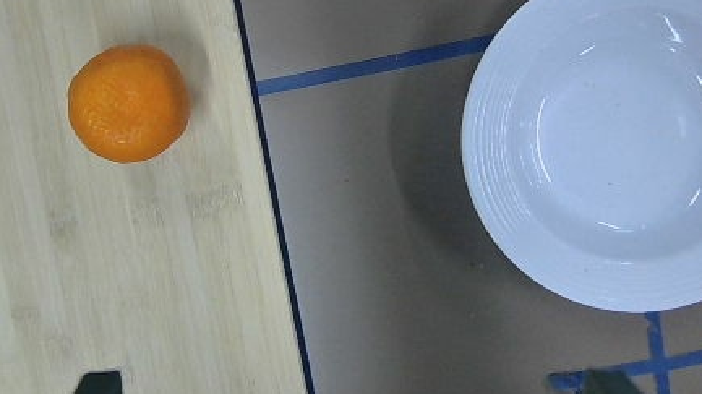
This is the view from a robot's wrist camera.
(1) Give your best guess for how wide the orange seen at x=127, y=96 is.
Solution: 6.9 cm
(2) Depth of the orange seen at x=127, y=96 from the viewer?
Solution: 43.0 cm
